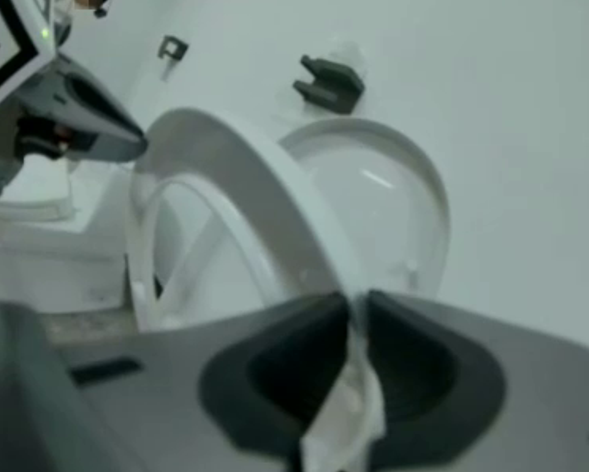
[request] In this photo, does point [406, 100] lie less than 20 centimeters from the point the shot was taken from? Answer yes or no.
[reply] No
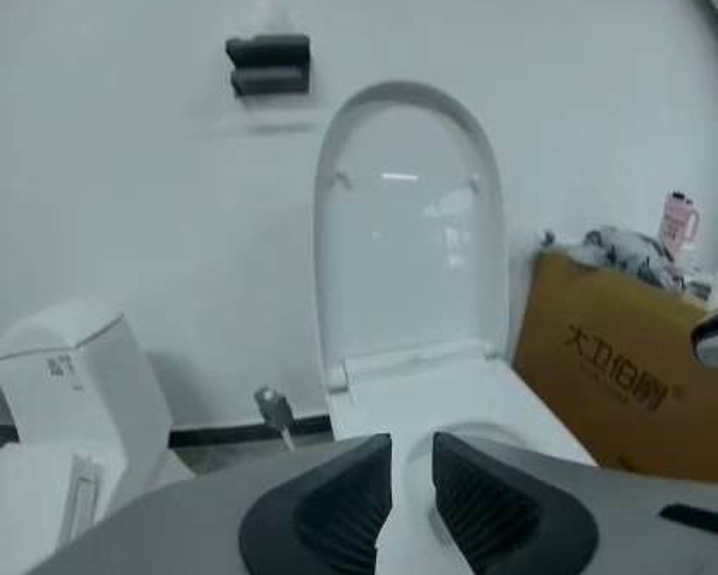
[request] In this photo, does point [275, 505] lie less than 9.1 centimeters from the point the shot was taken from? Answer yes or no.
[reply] Yes
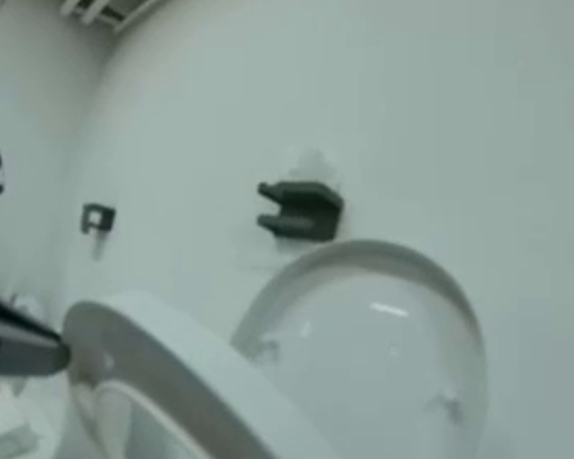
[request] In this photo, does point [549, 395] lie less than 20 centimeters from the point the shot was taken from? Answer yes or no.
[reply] No
